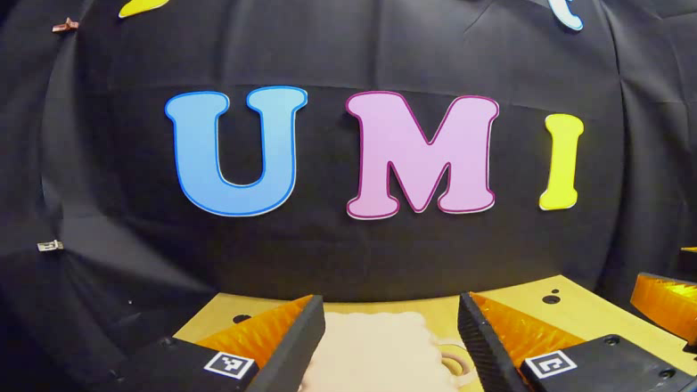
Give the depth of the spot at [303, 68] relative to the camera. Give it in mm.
Approx. 565 mm.
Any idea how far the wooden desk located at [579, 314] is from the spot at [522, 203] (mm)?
Approx. 408 mm.
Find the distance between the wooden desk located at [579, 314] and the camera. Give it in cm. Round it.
Approx. 52 cm.
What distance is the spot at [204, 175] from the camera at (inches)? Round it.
Approx. 24 in.
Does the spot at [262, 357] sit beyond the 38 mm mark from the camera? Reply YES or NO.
YES.
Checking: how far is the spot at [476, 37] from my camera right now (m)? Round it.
Approx. 0.55 m.
